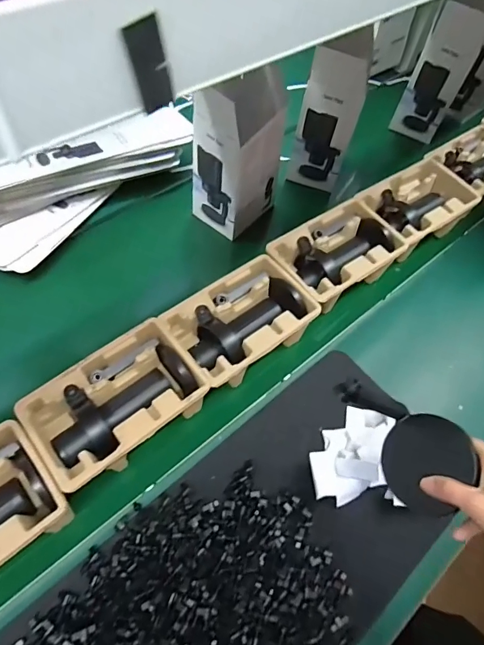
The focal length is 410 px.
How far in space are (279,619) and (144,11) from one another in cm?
59.1

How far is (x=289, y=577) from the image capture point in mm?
531

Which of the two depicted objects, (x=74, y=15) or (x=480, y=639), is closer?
(x=74, y=15)

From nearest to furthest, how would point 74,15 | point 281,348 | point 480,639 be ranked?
point 74,15 → point 480,639 → point 281,348

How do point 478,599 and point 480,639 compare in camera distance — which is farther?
point 478,599

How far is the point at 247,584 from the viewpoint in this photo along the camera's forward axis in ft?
1.693

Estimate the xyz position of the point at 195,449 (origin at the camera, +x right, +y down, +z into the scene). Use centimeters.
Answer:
(-7.6, 20.6, 66.3)

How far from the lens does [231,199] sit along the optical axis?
76.9 centimetres

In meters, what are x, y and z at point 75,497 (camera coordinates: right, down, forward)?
(-0.245, 0.257, 0.602)

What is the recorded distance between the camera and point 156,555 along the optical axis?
1.720 feet

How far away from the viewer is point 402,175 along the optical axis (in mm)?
848

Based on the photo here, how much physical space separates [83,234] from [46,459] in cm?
49.0

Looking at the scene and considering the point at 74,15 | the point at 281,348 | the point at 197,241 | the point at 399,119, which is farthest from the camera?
the point at 399,119

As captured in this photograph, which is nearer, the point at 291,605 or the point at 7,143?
the point at 7,143

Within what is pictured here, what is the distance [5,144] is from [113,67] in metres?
0.042

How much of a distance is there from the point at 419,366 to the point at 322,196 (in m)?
0.453

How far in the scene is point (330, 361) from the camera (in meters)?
0.708

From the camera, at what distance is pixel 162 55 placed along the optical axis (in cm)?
13.9

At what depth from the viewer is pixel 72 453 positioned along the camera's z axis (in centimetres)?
54.5

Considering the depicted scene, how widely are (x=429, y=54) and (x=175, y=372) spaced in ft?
3.042

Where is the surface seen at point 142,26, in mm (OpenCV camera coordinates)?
(-31, -93, 129)

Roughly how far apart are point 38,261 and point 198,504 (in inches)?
21.18

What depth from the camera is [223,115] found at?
2.123ft
